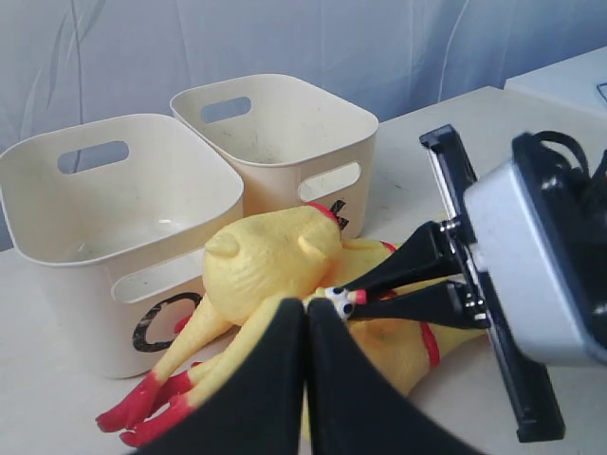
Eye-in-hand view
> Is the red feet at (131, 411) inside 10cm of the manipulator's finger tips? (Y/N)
N
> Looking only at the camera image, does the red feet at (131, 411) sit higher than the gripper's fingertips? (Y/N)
N
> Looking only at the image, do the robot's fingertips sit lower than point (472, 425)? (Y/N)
N
